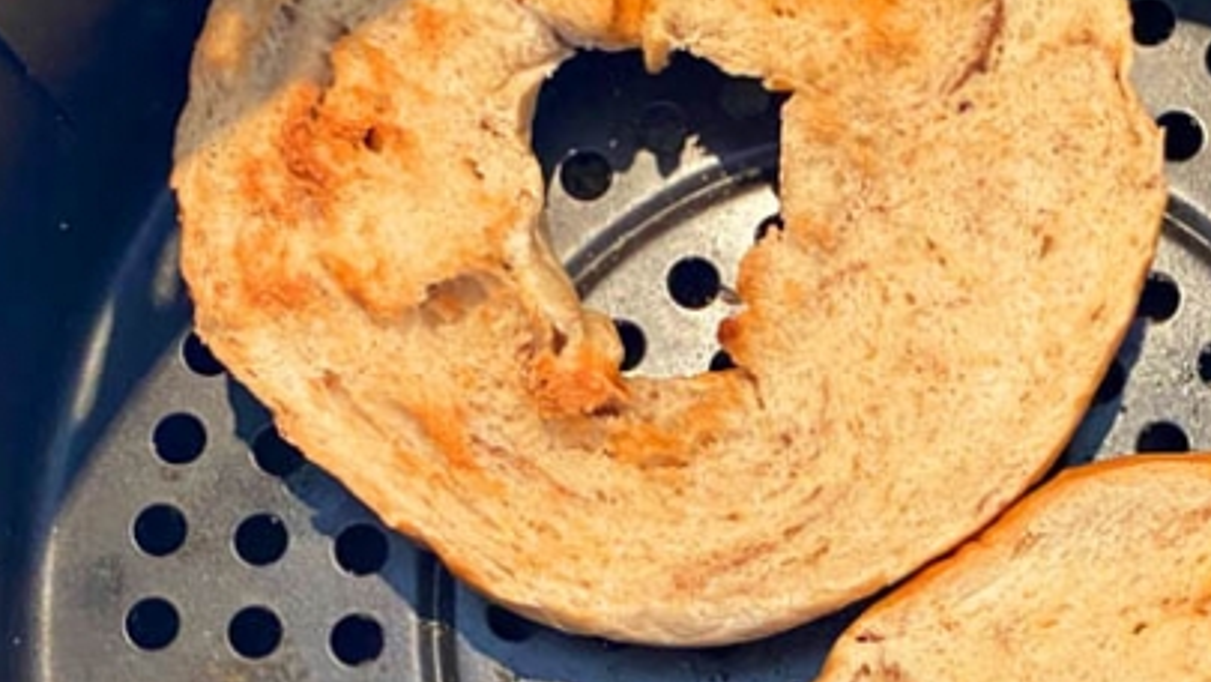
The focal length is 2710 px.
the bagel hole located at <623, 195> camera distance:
0.27 meters
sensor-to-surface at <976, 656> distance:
0.25 meters
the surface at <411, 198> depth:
0.25 meters
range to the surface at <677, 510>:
0.25 meters
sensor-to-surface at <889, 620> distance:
0.25 meters
